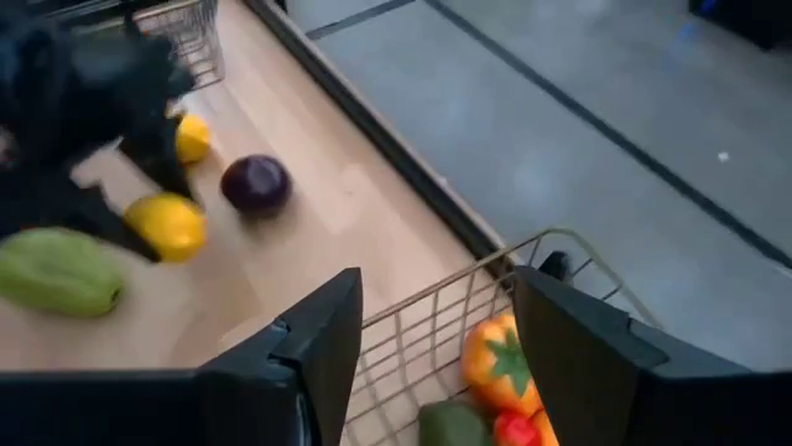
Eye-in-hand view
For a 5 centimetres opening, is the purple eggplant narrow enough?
no
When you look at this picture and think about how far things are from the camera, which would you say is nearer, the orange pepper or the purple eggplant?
orange pepper
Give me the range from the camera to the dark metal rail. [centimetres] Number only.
43.6
